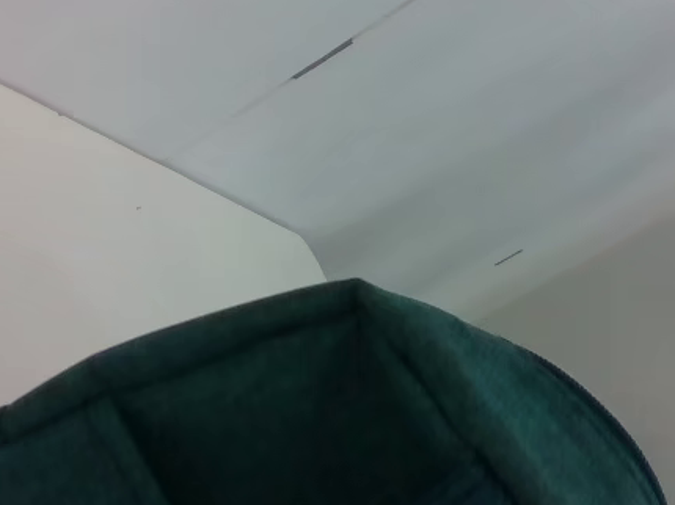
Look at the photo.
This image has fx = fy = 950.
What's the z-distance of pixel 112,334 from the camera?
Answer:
About 452mm from the camera.
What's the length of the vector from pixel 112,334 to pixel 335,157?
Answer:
Close to 320mm.
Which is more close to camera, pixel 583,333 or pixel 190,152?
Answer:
Closer: pixel 190,152
